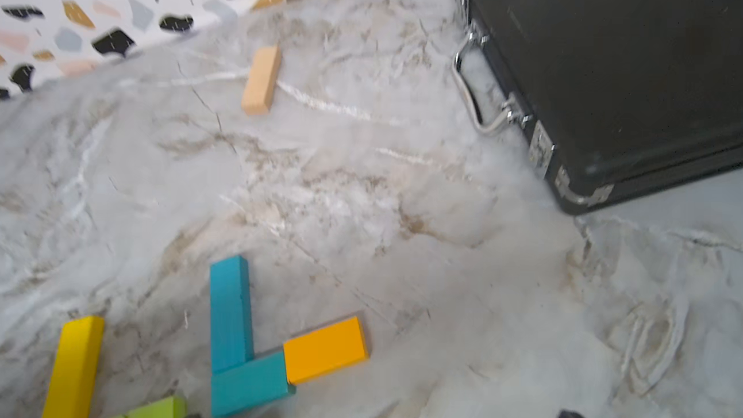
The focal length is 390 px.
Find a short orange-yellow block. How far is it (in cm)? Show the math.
Pixel: (328, 349)
Opposite edges: (285, 365), (363, 337)
Size in the image = sqrt((363 - 285)**2 + (365 - 337)**2) = 83 px
Real size ~ 6.1 cm
Distance from the camera = focal length * real size / size in the image = 390 * 6.1 / 83 = 28.7 cm
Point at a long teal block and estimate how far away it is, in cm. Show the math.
Pixel: (251, 384)
Opposite edges: (211, 397), (286, 372)
Size in the image = sqrt((286 - 211)**2 + (397 - 372)**2) = 79 px
Real size ~ 5.9 cm
Distance from the camera = focal length * real size / size in the image = 390 * 5.9 / 79 = 29.1 cm
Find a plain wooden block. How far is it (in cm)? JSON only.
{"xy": [266, 59], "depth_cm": 46.1}
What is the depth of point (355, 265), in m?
0.329
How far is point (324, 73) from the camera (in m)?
0.450
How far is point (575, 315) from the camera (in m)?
0.275
